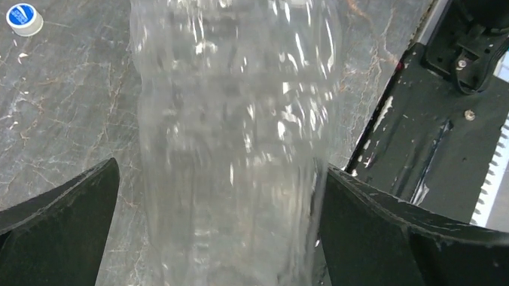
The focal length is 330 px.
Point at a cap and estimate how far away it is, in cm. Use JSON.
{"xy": [25, 22], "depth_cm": 32.2}
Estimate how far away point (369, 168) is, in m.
0.309
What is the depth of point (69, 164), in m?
0.296
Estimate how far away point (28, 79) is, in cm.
31.9
